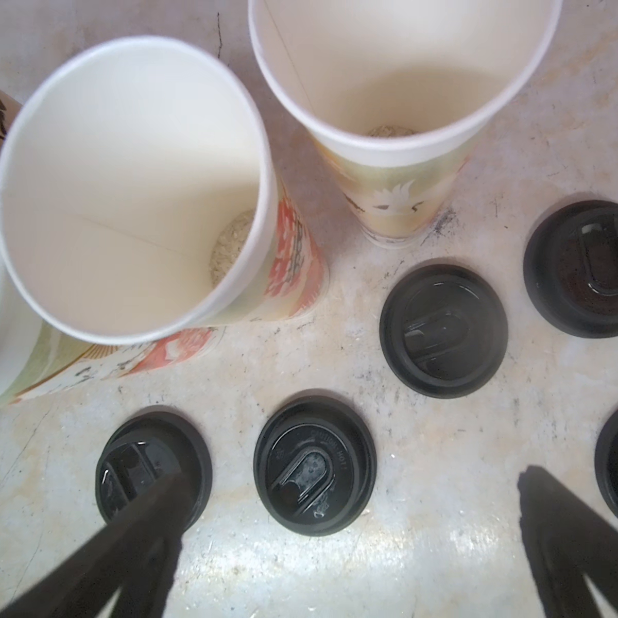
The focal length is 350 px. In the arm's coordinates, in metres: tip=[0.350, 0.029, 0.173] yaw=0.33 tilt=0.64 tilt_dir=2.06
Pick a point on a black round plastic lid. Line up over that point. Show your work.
Black round plastic lid: at (313, 456)
Spot straight below the gripper: (376, 416)
Error right in the picture ≈ -0.043 m
Error up in the picture ≈ -0.024 m
Picture right, in the arm's axes = (cos(yaw), sin(yaw)) = (cos(0.33), sin(0.33)) = (0.946, 0.324)
Picture up, in the arm's axes = (-sin(yaw), cos(yaw)) = (-0.324, 0.946)
Move = error right × picture right + error up × picture up = -0.043 × (0.946, 0.324) + (-0.024) × (-0.324, 0.946) = (-0.033, -0.037) m
Goal = tip + move = (0.350, 0.029) + (-0.033, -0.037) = (0.317, -0.008) m
Distance to move = √((-0.033)² + (-0.037)²) = 0.050 m
Lined up to begin with (within 0.02 m)? 0.050 ≥ 0.02, so no
